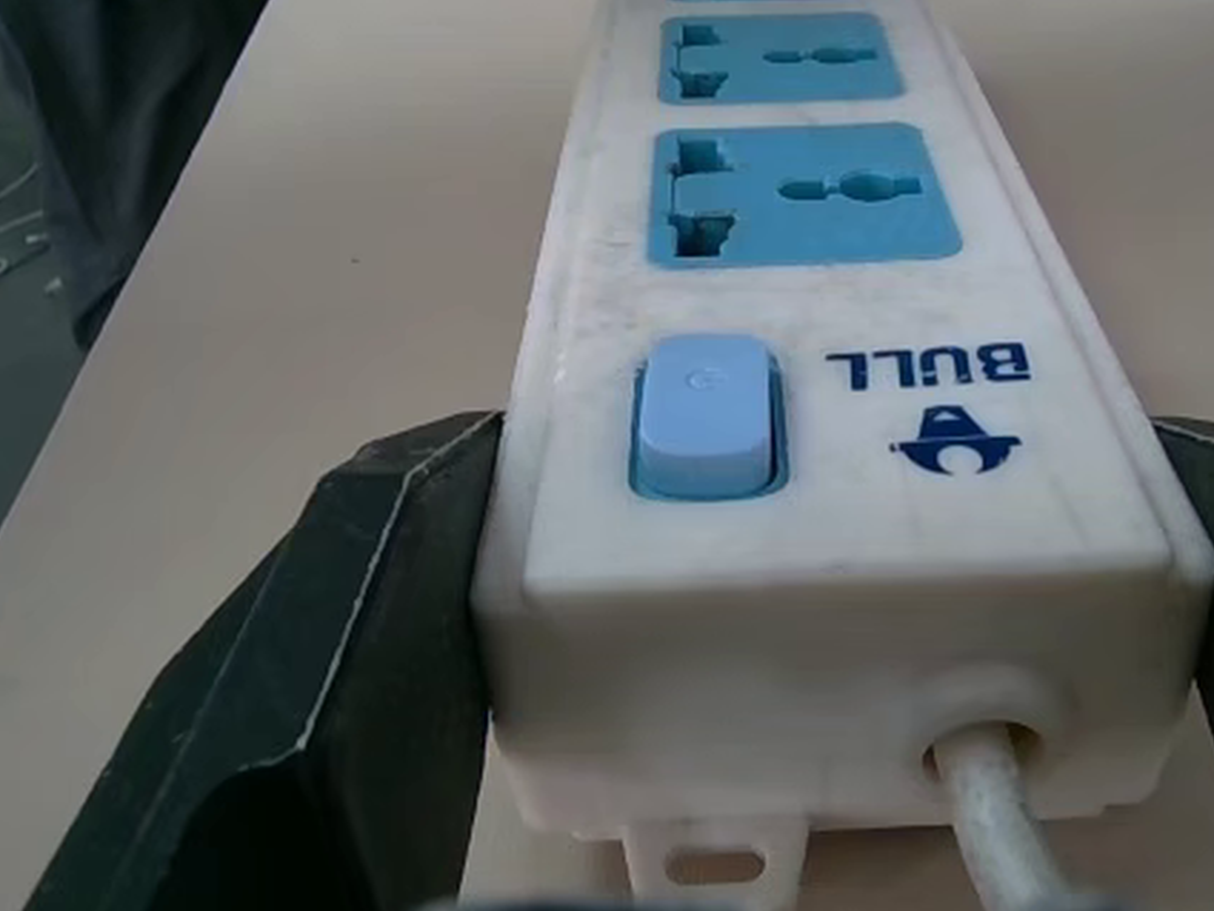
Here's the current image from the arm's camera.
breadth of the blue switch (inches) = 0.4
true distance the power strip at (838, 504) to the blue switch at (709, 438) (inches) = 0.4
